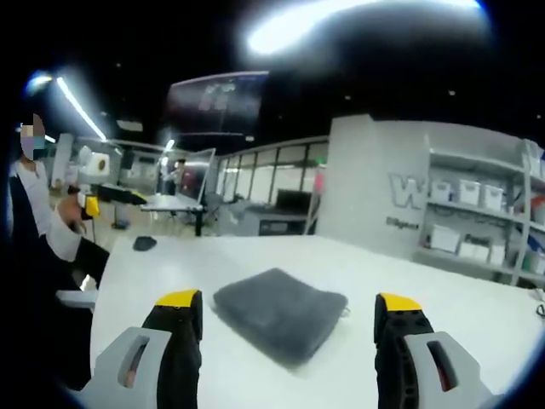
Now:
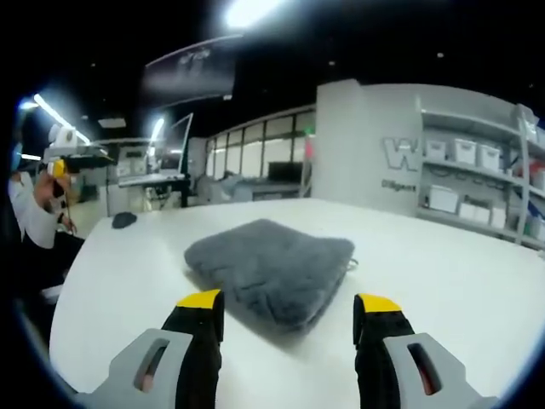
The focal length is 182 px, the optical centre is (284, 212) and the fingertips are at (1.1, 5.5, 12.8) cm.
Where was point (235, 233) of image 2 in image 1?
[252, 280]
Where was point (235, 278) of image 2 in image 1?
[255, 318]
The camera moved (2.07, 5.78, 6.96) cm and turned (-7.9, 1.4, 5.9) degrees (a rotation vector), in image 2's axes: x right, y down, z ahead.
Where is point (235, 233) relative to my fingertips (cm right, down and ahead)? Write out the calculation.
In image 1: (252, 280)
Lens distortion: too large to triangulate
Estimated depth ≈ 26.8 cm
Right of the camera ≈ -7.4 cm
Down from the camera ≈ 3.3 cm
Offset = (right, down, depth) - fingertips = (-7.4, 3.3, 26.8) - (1.1, 5.5, 12.8) = (-8.5, -2.2, 14.0) cm
Between the fingers? no
